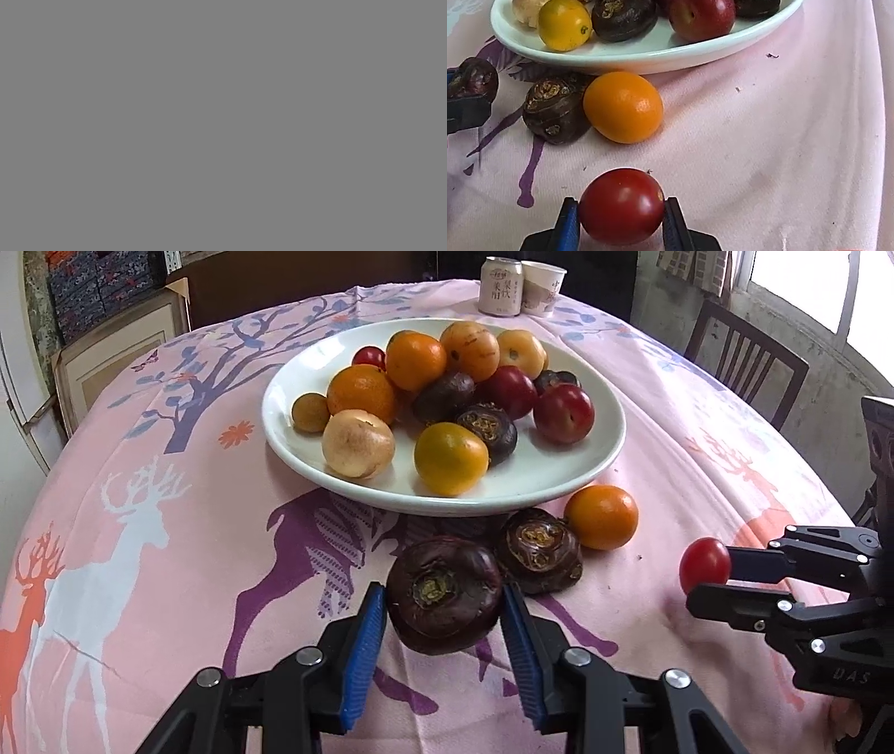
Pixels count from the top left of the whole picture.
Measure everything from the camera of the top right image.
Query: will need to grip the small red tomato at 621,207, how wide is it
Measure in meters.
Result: 0.030 m.
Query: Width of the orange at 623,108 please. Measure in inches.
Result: 1.6 in.
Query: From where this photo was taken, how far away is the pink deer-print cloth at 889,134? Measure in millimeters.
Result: 133 mm.
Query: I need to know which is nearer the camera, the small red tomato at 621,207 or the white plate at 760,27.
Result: The small red tomato.
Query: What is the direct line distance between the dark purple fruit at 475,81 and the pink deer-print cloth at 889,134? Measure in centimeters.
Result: 23.0 cm.
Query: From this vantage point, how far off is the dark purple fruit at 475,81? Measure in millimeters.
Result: 175 mm.
